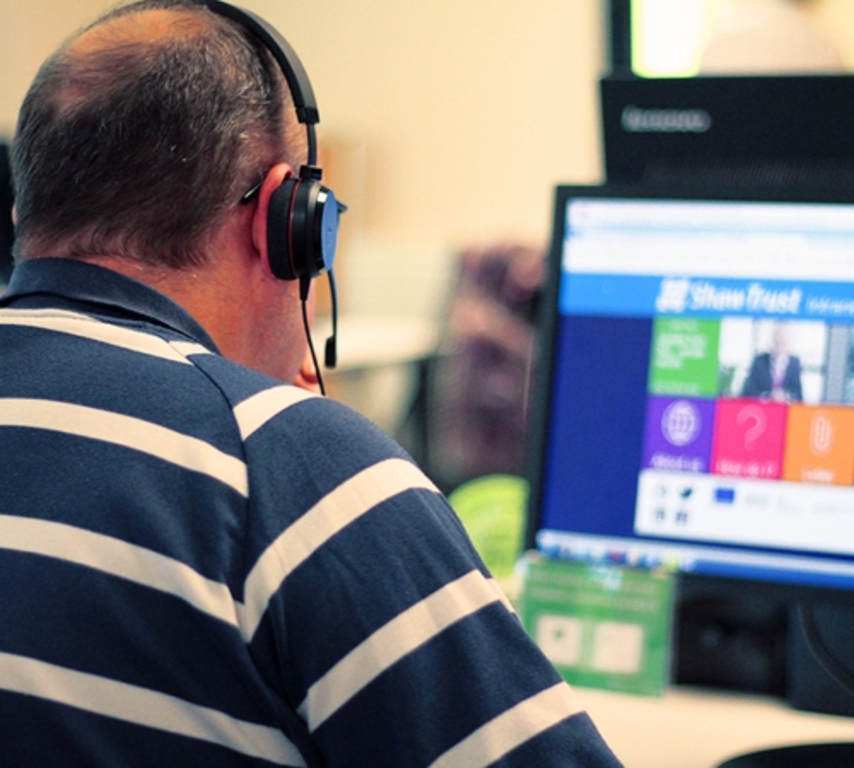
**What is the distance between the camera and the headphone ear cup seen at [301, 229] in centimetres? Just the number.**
102.2

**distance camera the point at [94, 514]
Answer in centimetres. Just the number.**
86.5

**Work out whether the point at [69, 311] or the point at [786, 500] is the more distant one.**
point at [786, 500]

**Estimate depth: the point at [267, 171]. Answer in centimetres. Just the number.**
102.0

